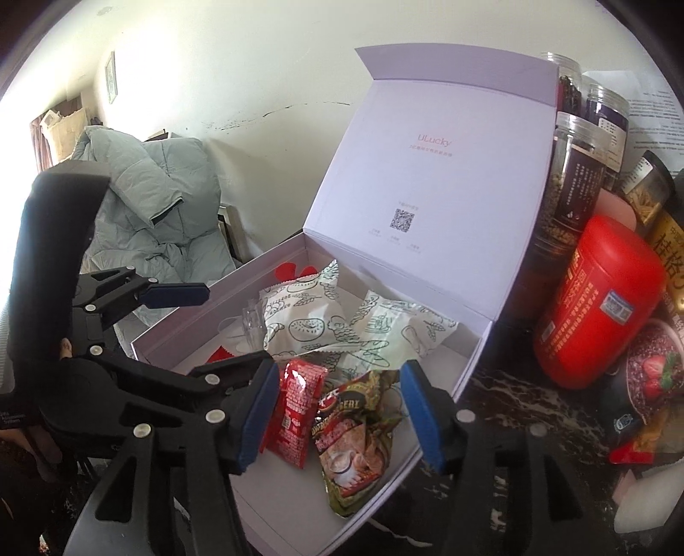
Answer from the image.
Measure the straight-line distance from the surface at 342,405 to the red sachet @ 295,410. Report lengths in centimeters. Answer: 4.3 centimeters.
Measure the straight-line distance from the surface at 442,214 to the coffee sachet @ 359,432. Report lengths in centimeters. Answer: 18.3 centimeters.
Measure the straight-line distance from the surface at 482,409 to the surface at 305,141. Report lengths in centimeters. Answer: 54.1 centimeters.
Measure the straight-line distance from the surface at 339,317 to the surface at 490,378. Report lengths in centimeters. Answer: 15.4 centimeters.
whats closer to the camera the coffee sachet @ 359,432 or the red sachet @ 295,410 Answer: The coffee sachet.
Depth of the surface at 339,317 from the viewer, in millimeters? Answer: 200 millimeters.
